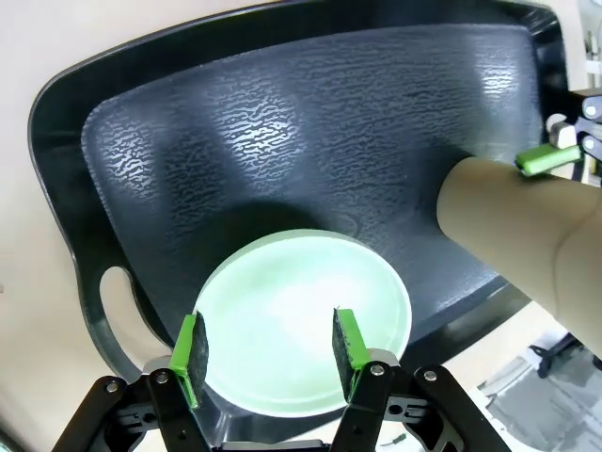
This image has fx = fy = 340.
Question: depth from camera for pixel column 328, row 263
a) 8cm
b) 16cm
Answer: b

Question: between pixel column 543, row 110 and pixel column 78, row 438 which is further from camera
a) pixel column 543, row 110
b) pixel column 78, row 438
Answer: a

Question: Measure the straight-line distance from pixel column 328, row 263 to pixel column 170, row 55.
a) 20cm
b) 31cm
c) 13cm
Answer: c

Question: Which one's nearer, pixel column 528, row 51 or pixel column 56, row 142?
a) pixel column 56, row 142
b) pixel column 528, row 51
Answer: a

Question: How much is the distance from pixel column 528, row 51 to pixel column 56, row 142?
a) 9cm
b) 18cm
c) 35cm
d) 69cm
Answer: c

Question: Pixel column 419, row 316 is how far from the camera?
a) 52cm
b) 15cm
c) 99cm
d) 28cm
Answer: d

